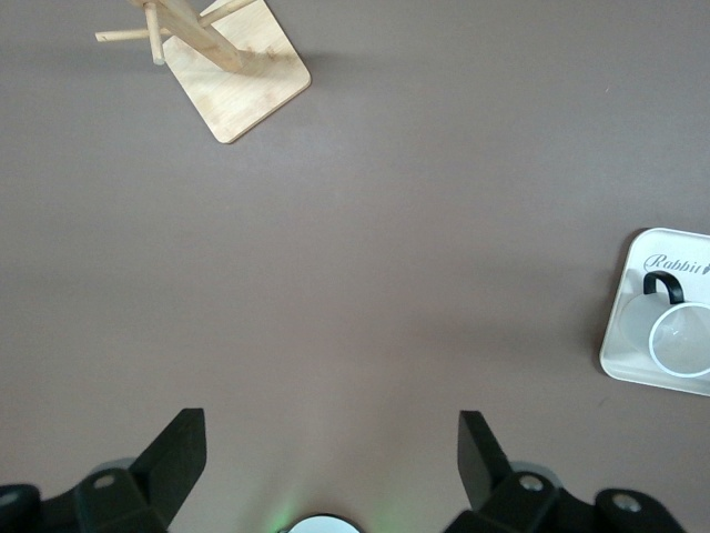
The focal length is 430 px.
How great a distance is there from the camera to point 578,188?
585mm

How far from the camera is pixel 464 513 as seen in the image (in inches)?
3.45

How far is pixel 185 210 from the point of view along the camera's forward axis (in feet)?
2.106

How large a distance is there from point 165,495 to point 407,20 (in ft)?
2.006

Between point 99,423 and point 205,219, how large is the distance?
0.401 m

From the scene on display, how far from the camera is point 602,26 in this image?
1.800 feet

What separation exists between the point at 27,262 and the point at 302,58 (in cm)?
53.9

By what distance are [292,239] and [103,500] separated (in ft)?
1.798

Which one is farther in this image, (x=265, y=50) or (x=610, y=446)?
(x=610, y=446)

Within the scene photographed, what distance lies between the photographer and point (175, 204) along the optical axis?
64.2 centimetres

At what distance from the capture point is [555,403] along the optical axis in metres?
0.638

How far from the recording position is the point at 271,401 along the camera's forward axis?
0.681m

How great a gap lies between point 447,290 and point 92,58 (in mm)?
614

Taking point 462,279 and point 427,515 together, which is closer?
point 462,279

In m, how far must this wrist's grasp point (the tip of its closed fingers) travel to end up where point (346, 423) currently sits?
0.541

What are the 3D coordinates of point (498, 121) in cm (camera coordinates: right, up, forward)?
(19.0, 20.3, 58.0)

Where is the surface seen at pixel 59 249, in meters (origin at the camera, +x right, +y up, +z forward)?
(-0.471, 0.035, 0.671)

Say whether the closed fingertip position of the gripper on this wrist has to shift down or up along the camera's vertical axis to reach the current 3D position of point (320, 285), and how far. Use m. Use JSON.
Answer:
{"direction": "up", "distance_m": 0.040}

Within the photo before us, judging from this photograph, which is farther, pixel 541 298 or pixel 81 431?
pixel 81 431

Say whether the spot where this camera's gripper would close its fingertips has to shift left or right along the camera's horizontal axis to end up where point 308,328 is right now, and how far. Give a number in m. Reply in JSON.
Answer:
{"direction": "left", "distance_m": 0.065}

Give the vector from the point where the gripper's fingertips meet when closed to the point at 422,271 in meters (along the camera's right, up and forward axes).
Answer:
(0.102, 0.062, 0.460)

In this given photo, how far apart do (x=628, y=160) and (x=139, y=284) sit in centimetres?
73.2

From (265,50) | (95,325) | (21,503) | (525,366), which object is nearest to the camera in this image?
(21,503)

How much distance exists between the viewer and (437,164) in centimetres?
59.7

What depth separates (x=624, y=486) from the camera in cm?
65.0

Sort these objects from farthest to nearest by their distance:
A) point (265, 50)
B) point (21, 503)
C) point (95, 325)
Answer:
1. point (95, 325)
2. point (265, 50)
3. point (21, 503)

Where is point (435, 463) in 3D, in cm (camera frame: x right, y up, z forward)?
(12.1, -30.2, 67.2)
